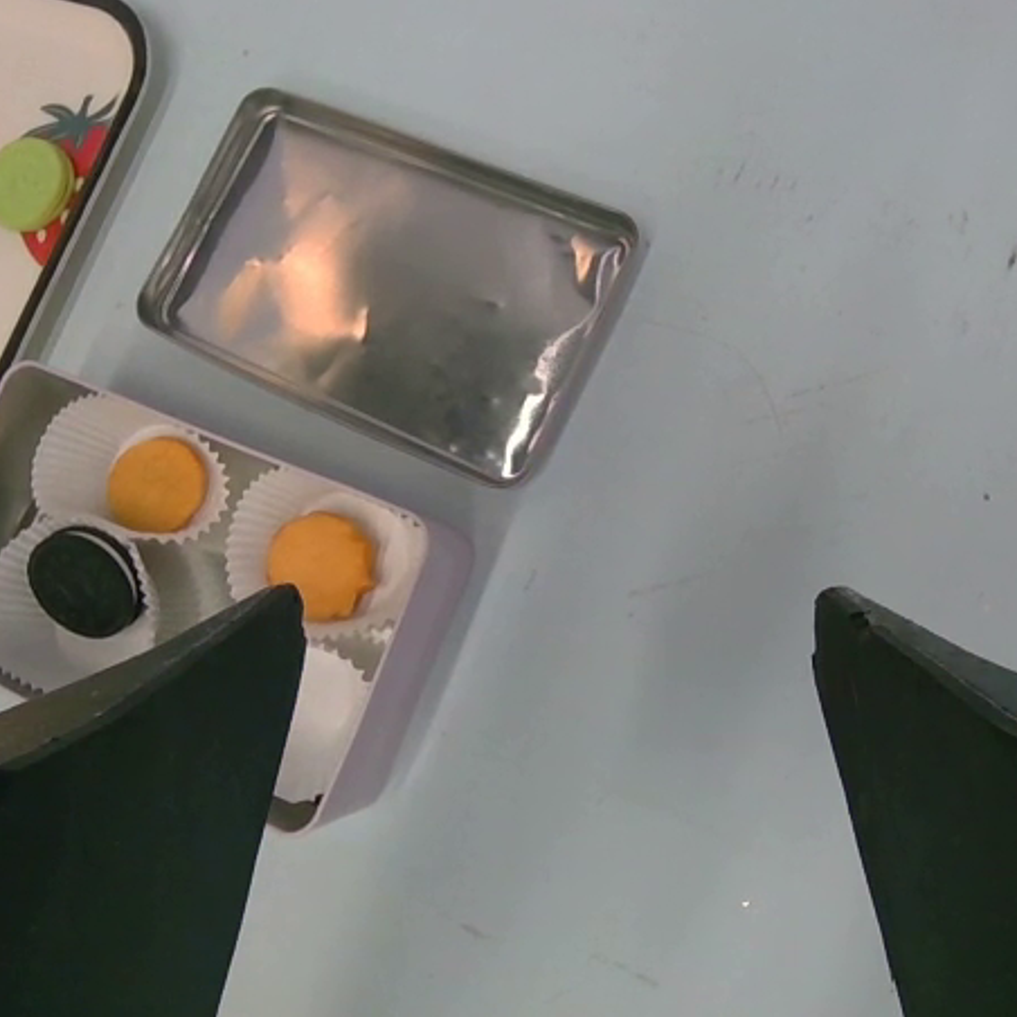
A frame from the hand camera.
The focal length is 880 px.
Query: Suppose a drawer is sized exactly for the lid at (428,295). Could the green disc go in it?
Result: Yes
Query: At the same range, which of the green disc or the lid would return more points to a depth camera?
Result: The lid
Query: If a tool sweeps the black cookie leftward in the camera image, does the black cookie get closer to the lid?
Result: No
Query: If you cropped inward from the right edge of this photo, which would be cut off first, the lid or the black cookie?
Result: The lid
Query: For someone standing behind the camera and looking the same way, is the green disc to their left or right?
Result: Left
